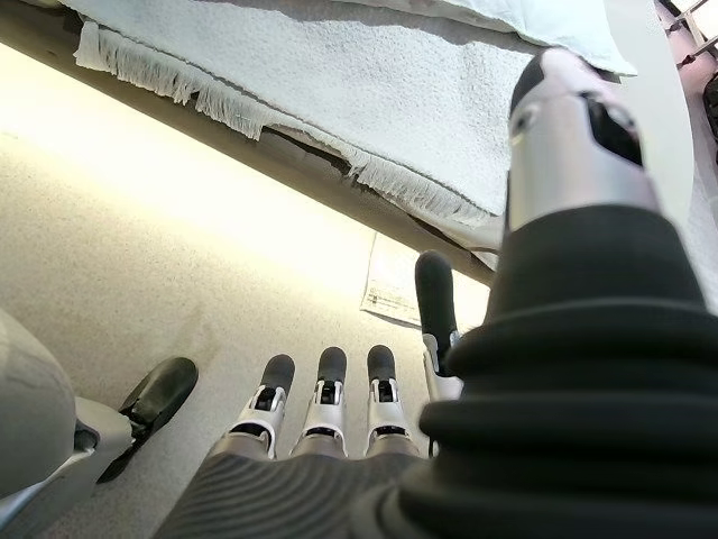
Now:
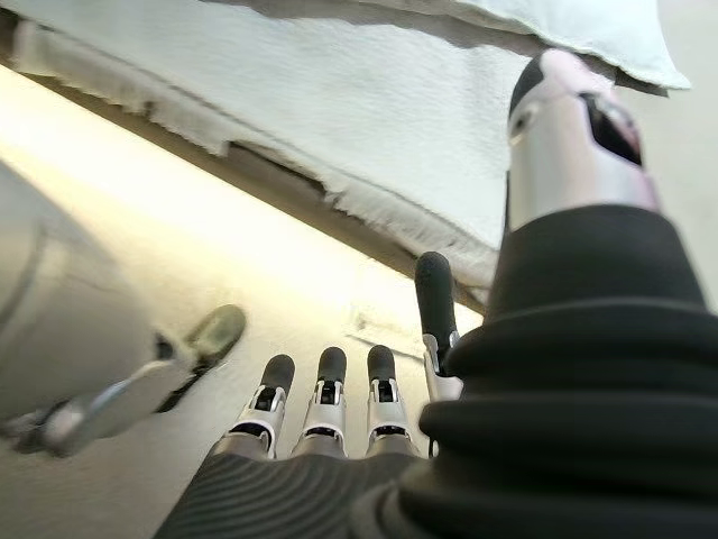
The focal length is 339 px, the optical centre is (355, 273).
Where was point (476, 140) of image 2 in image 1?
[471, 121]
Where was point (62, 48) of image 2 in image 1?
[117, 47]
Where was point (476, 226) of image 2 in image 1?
[477, 193]
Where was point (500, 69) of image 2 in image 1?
[488, 60]
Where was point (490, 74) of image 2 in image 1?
[480, 65]
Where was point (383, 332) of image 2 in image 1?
[393, 306]
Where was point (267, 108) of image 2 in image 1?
[298, 95]
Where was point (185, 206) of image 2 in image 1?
[210, 196]
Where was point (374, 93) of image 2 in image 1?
[385, 82]
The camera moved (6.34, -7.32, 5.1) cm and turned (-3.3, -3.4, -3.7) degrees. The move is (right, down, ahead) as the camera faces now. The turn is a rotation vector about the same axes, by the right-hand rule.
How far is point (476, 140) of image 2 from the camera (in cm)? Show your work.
Match in image 1: (471, 121)
Lens distortion: small
Corrected for the turn = (471, 121) rotated by (3.3, 3.4, 3.7) degrees = (508, 102)
Disparity in y = 102 - 140 = -38 px
Pixels from centre = 102 - 273 = -171 px
Depth = (focal length × move down - pixels from centre × move ahead) / disparity = (339 × (-7.32) - (-171) × 5.1) / (-38) = (-2481.48 - (-872.1)) / (-38) = -1609.38 / (-38) = 42.4 cm
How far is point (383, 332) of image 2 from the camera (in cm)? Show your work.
Match in image 1: (393, 306)
Lens distortion: small
Corrected for the turn = (393, 306) rotated by (3.3, 3.4, 3.7) degrees = (412, 290)
Disparity in y = 290 - 332 = -42 px
Pixels from centre = 290 - 273 = 17 px
Depth = (focal length × move down - pixels from centre × move ahead) / disparity = (339 × (-7.32) - 17 × 5.1) / (-42) = (-2481.48 - 86.7) / (-42) = -2568.18 / (-42) = 61.1 cm
